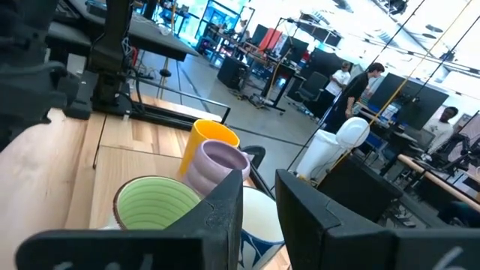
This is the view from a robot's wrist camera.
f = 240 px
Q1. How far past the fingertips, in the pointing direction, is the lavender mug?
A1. About 7.7 inches, forward only.

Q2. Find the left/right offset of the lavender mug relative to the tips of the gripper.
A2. 2.2 inches to the left, approximately.

